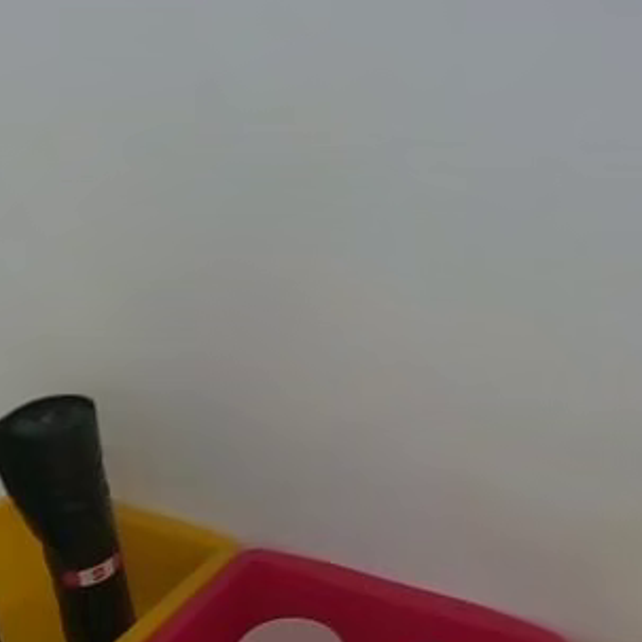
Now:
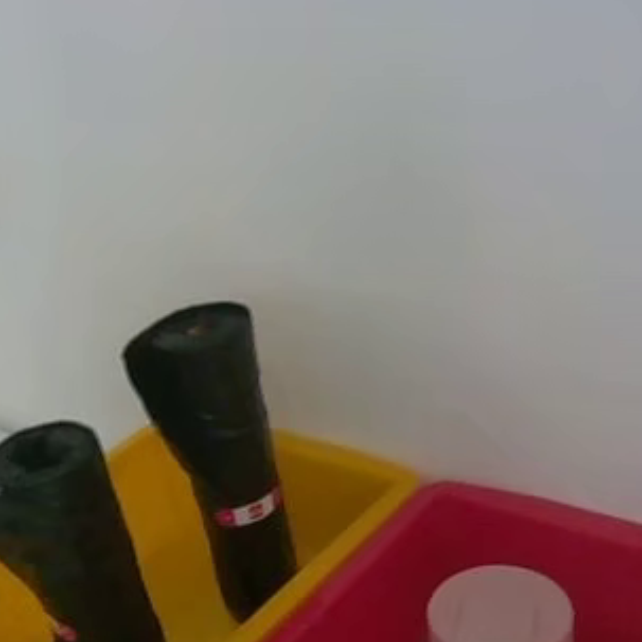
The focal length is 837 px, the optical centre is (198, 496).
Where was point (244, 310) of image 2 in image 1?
[89, 402]
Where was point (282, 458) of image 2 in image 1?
[122, 528]
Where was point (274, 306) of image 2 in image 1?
[117, 397]
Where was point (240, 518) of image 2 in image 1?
[85, 579]
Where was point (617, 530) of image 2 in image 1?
[385, 589]
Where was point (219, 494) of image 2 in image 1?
[67, 559]
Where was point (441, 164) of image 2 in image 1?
[247, 298]
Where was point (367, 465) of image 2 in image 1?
[194, 534]
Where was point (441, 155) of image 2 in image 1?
[247, 292]
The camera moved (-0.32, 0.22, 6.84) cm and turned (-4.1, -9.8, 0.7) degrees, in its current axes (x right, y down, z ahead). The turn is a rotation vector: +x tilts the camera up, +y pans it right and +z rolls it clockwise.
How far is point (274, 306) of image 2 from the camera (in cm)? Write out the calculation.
Same point in image 1: (117, 397)
Lens distortion: small
With the camera's turn undone = (117, 397) rotated by (4.1, 9.8, -0.7) degrees = (259, 336)
Parallax in y = 336 - 306 = 30 px
Pixels from centre = 336 - 496 = -160 px
Depth = (focal length * move down - pixels from centre * move ahead) / parallax = (837 * 0.22 - (-160) * 6.84) / 30 = (184.14 - (-1094.4)) / 30 = 1278.54 / 30 = 42.6 cm
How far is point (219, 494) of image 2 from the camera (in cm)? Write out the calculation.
Same point in image 1: (67, 559)
Lens distortion: small
With the camera's turn undone = (67, 559) rotated by (4.1, 9.8, -0.7) degrees = (212, 499)
Parallax in x = 212 - 219 = -7 px, too small to triangulate
Depth by eye ~ 38.1 cm
